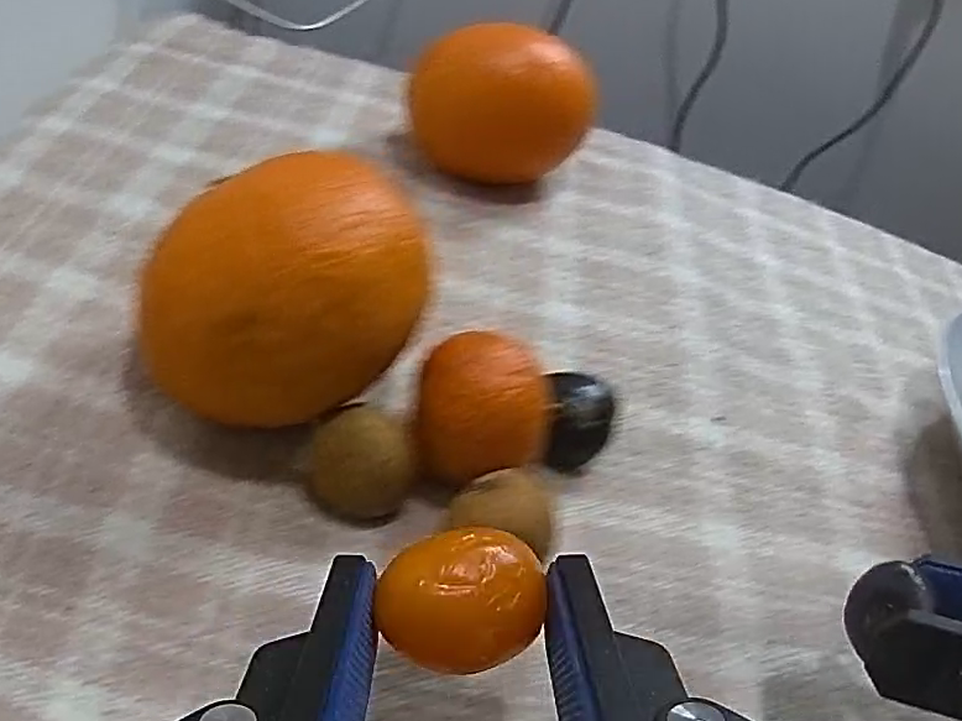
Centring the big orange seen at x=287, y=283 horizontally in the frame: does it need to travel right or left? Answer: Right.
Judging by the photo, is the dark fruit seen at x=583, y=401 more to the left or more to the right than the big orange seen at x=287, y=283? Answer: Right.
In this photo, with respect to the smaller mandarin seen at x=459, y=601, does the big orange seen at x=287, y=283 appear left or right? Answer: Left.
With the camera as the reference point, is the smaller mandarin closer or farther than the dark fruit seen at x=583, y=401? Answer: Closer.
